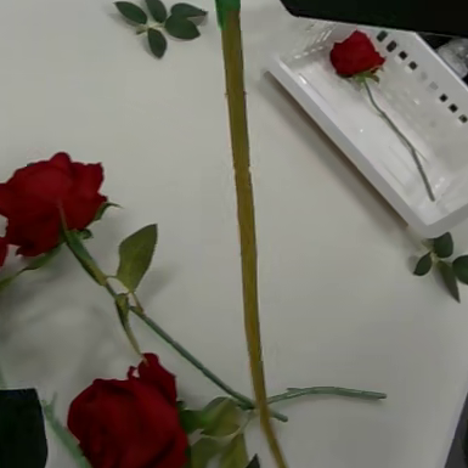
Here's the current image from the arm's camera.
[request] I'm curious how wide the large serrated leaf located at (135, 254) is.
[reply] 2.7 centimeters
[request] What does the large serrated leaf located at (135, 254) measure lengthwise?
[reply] 4.8 centimeters
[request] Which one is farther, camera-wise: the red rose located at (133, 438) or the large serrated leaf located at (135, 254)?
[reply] The large serrated leaf
